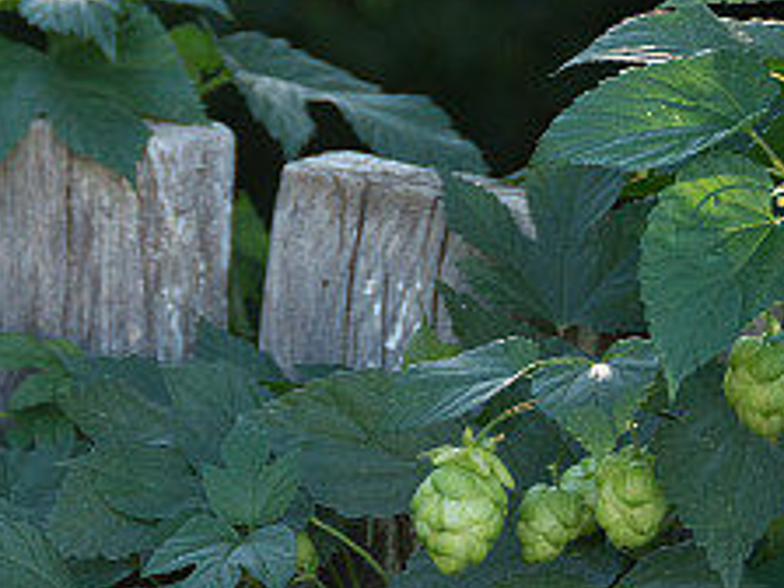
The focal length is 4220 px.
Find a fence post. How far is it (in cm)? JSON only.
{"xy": [355, 260], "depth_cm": 124.6}
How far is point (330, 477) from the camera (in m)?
1.14
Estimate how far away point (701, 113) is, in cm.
108.9
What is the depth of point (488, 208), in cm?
119.0
